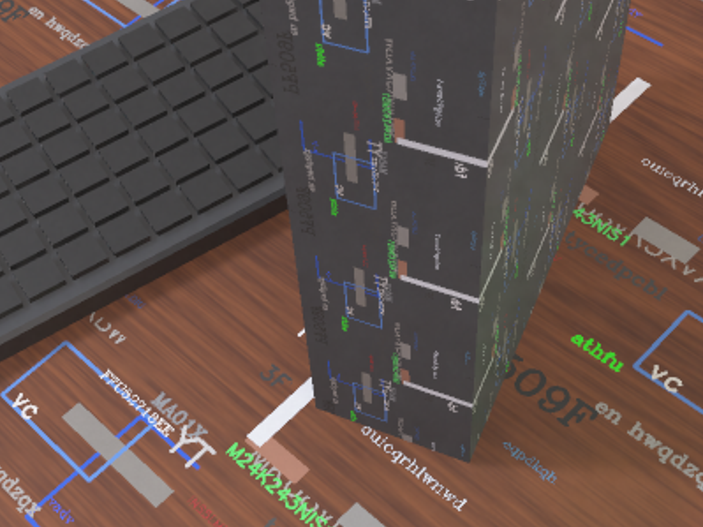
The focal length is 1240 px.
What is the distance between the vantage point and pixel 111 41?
1.828 ft

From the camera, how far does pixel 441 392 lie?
41.1cm

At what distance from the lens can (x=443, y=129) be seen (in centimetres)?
31.1

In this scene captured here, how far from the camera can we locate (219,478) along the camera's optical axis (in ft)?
1.453

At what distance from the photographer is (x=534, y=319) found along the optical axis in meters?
0.478

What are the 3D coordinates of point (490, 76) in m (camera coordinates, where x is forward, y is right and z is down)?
(0.290, 0.032, -0.043)

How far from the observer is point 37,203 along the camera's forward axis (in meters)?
0.502

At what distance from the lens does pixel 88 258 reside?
1.586ft

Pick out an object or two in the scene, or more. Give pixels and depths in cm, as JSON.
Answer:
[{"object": "box", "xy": [448, 43], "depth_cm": 28.7}]

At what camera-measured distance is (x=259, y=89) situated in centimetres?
53.8

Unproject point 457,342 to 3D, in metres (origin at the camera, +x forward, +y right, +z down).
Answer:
(0.384, 0.032, 0.024)
